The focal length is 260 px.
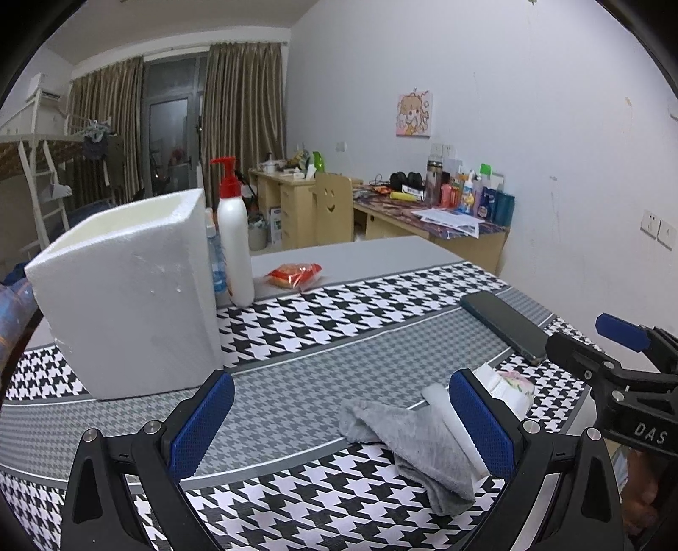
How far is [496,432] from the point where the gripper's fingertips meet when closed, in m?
0.083

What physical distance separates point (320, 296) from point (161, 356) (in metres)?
0.237

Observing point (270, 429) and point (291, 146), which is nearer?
point (270, 429)

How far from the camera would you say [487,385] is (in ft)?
0.637

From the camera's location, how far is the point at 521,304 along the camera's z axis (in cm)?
38.8

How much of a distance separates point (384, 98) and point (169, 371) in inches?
75.75

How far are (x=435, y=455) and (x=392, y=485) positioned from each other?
0.040 metres

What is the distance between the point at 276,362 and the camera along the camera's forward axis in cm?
25.9

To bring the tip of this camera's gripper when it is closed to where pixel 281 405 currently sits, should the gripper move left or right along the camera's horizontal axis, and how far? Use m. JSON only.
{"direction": "left", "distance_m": 0.053}

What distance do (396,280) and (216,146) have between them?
353.6cm

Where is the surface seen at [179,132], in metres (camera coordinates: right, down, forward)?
(-2.209, -2.228, 2.559)

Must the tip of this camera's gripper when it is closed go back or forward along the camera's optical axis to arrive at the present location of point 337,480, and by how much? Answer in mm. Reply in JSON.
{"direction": "forward", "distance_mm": 26}

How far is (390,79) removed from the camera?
128.6cm

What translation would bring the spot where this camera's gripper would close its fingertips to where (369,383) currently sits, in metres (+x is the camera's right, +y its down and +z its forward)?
(0.028, 0.051, 0.112)

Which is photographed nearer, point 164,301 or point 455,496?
point 455,496

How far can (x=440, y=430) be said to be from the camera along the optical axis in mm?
170

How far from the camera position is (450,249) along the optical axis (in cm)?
77.4

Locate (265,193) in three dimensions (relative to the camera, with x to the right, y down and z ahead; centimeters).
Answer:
(-75.5, -102.0, 241.9)

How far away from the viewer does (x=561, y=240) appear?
75.8cm

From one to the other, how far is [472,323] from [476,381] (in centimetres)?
27.3

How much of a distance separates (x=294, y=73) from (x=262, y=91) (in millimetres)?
509

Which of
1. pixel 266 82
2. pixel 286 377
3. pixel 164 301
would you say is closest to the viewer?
pixel 164 301

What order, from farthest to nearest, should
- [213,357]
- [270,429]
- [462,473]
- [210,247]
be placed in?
[210,247]
[213,357]
[270,429]
[462,473]

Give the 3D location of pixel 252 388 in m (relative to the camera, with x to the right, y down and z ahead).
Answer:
(-0.084, 0.088, 0.227)

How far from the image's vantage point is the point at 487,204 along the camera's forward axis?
3.235 feet

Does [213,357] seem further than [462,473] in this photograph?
Yes

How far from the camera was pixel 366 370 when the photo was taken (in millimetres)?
256
